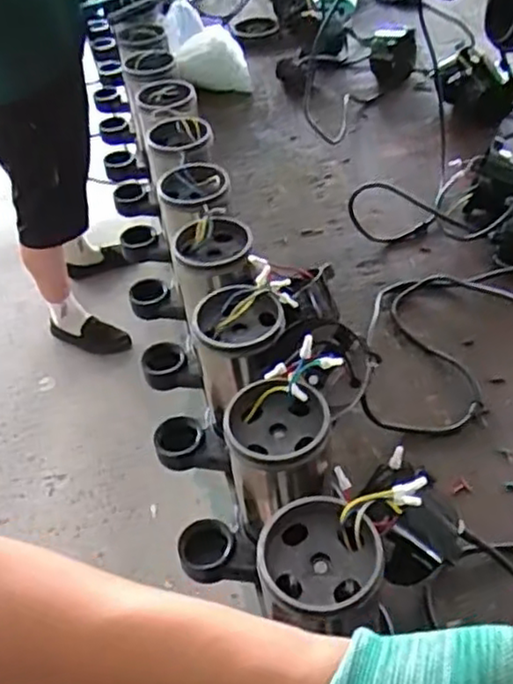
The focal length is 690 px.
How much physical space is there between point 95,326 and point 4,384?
11.69 inches

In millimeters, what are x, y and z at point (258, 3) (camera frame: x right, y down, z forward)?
(5, -844, 1726)

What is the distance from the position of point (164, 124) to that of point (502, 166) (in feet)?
1.638

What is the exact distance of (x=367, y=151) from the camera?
124.3 cm

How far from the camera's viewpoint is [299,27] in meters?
1.573

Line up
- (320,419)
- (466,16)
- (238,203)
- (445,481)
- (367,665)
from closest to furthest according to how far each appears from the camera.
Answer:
(367,665), (320,419), (445,481), (238,203), (466,16)

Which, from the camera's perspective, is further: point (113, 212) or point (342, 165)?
point (113, 212)

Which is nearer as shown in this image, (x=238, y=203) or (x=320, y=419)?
(x=320, y=419)

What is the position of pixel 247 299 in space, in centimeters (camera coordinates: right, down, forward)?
(-0.9, -4.3, 70.2)

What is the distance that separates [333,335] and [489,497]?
0.247 m

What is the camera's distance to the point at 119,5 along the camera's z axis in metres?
1.326

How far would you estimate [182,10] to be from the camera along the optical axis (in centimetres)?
147.5

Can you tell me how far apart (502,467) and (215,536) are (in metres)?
0.321

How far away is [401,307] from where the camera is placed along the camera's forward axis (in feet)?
3.064

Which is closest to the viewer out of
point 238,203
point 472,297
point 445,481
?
point 445,481

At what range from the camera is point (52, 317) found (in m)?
2.041

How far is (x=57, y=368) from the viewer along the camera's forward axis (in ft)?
6.450

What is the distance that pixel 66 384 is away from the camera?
6.321ft

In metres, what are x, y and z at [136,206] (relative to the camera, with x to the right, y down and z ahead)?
(-0.189, -0.215, 1.097)

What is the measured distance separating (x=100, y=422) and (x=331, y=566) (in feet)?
4.412

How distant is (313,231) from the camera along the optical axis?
1.076 m

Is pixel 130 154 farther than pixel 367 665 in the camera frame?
Yes

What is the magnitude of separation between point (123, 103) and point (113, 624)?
125.8cm
